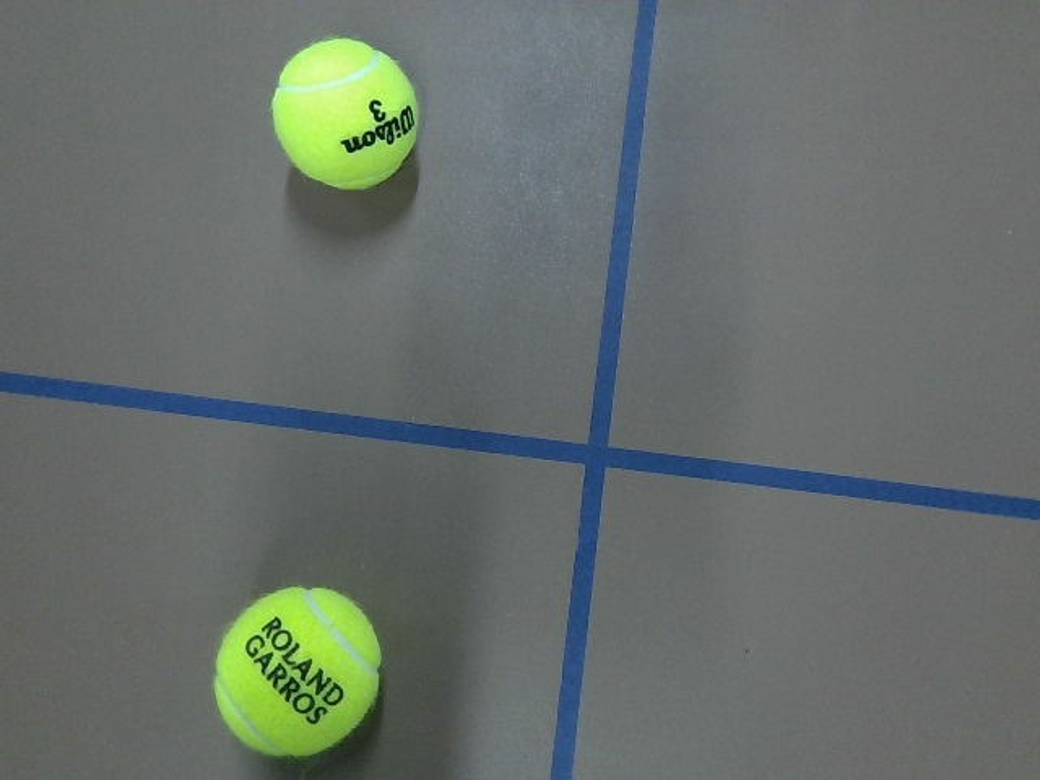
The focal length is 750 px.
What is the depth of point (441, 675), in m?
0.362
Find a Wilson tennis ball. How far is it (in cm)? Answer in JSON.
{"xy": [345, 106], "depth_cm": 33.9}
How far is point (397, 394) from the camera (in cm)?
38.2
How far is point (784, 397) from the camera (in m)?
0.383
